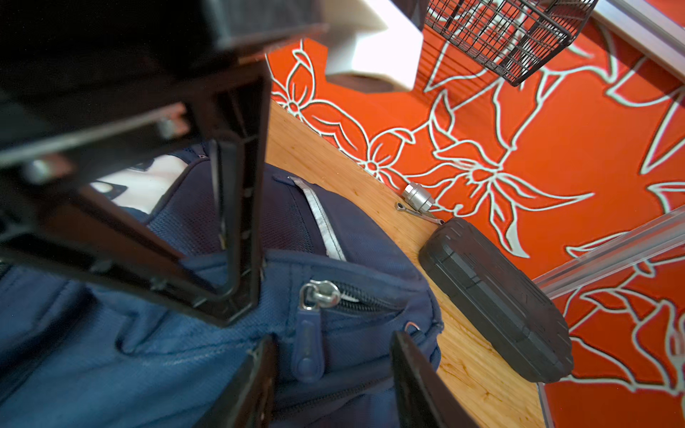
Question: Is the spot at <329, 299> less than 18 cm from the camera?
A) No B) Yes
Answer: B

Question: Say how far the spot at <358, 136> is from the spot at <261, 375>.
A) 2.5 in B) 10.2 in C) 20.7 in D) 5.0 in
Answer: C

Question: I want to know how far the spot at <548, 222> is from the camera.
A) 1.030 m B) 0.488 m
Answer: B

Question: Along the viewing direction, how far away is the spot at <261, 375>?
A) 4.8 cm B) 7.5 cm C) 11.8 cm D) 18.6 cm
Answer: B

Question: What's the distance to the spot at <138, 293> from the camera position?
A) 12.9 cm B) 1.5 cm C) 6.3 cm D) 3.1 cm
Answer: C

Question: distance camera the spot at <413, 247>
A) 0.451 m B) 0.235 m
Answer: A

